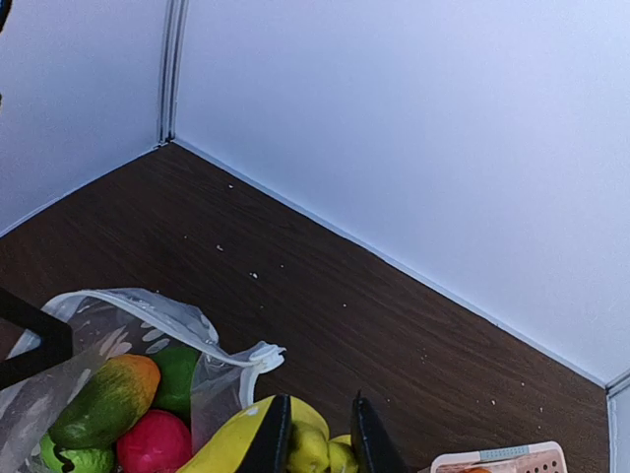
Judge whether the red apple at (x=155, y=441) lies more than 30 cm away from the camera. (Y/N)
N
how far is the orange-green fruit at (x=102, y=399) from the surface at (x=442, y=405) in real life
40.5 cm
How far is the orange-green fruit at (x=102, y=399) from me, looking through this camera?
19.4 cm
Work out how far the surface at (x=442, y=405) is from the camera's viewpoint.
39.7 cm
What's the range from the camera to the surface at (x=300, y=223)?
59.3 cm
